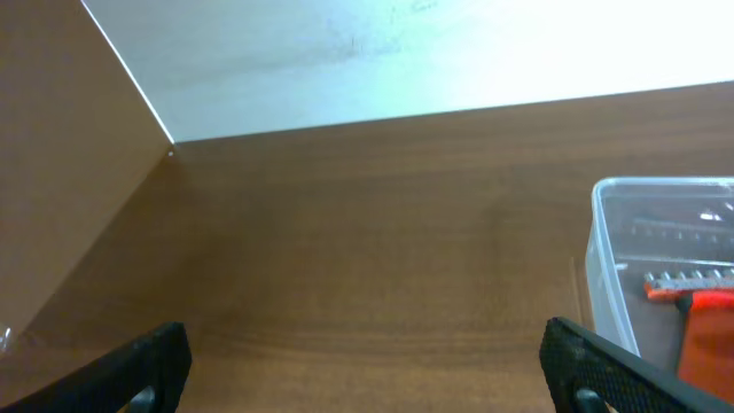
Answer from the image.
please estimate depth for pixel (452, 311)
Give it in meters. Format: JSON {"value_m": 0.372}
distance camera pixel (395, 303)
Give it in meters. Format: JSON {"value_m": 0.393}
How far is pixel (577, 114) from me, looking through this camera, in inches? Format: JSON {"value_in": 21.8}
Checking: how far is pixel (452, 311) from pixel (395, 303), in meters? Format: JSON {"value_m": 0.060}
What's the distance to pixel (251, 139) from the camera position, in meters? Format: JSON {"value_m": 0.698}
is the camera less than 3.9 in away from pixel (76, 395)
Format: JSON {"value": true}
